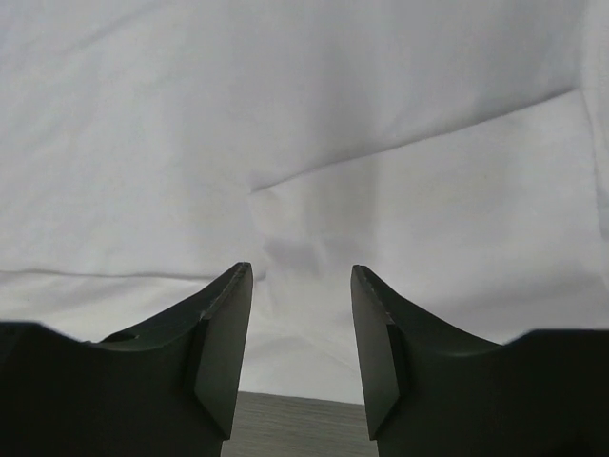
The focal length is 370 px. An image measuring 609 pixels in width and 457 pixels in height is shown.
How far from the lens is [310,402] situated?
0.263 meters

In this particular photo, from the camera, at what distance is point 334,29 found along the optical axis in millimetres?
197

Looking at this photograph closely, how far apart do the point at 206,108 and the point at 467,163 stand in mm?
154

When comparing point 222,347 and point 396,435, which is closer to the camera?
point 396,435

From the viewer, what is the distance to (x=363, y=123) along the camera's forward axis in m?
0.206

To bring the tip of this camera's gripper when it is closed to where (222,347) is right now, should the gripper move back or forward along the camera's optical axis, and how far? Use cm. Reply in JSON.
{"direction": "back", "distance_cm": 4.9}

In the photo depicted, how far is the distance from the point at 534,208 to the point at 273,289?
0.160m

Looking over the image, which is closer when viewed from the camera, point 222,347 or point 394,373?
point 394,373

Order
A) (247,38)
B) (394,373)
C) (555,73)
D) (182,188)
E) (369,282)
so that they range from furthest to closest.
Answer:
(182,188), (247,38), (555,73), (369,282), (394,373)

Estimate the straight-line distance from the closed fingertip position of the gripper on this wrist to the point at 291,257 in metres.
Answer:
0.089

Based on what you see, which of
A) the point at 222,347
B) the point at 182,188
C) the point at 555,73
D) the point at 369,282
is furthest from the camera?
the point at 182,188

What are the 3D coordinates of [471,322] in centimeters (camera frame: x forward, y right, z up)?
(21.9, 9.8, -5.6)

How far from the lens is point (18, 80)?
0.256 m

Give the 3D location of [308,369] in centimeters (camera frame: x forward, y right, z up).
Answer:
(25.6, 0.2, -9.8)

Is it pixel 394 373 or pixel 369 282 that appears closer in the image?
pixel 394 373

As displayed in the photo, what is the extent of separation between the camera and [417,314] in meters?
0.093

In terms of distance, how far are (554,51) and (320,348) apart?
21.1cm

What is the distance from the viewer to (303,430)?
0.271 m

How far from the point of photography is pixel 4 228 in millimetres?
295

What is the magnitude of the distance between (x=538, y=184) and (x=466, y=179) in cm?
3.5

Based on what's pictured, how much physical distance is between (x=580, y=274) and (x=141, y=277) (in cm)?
27.9

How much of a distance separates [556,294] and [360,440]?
0.529ft

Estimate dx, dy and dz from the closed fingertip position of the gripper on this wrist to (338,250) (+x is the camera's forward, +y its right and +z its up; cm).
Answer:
(7.9, 2.3, 0.4)

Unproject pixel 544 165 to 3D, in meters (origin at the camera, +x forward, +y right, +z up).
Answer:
(0.189, 0.122, 0.032)

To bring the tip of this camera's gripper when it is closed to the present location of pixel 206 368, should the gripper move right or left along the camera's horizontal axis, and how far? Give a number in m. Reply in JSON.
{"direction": "left", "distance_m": 0.020}

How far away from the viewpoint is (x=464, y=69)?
0.186 m

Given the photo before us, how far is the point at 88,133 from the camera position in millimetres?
253
